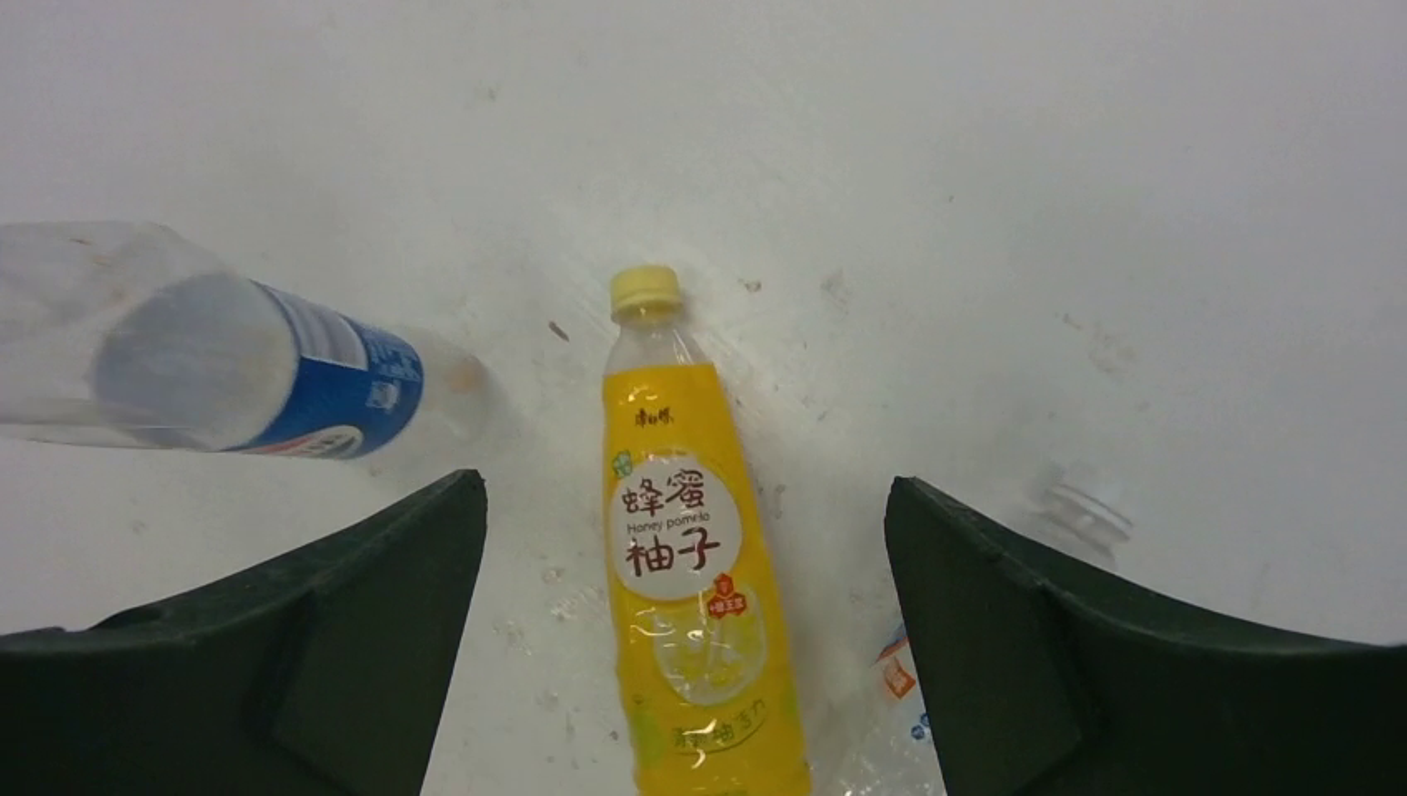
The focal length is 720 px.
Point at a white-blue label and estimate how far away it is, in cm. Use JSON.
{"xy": [359, 380], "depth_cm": 23.4}
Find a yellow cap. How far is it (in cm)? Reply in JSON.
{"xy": [647, 282], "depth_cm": 30.2}
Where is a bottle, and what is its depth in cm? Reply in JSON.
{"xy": [696, 601], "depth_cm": 26.2}
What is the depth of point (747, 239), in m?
0.33
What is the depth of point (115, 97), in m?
0.37
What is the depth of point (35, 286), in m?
0.14
